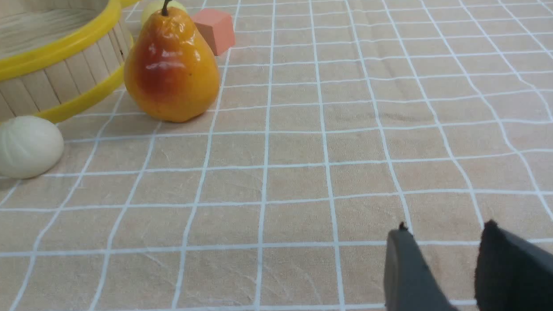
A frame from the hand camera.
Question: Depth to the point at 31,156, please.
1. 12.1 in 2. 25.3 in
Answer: 1.

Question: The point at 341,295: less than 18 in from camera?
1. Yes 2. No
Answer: 1.

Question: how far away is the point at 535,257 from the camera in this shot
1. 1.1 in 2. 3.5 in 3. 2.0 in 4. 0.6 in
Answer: 2.

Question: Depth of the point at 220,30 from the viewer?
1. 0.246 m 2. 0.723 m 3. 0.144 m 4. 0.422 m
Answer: 4.

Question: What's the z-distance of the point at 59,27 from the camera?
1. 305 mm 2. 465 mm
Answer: 2.

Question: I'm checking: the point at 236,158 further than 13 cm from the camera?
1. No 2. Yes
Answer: 2.

